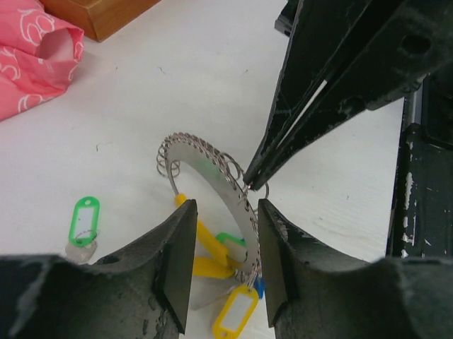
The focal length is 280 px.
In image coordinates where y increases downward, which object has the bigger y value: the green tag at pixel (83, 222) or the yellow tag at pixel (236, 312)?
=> the yellow tag
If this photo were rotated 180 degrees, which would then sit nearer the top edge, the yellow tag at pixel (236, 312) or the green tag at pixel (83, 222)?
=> the yellow tag
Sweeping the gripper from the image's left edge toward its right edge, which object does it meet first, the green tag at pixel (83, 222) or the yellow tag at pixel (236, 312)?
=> the green tag
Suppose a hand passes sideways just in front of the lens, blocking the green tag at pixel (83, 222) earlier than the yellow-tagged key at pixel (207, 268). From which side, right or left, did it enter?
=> left
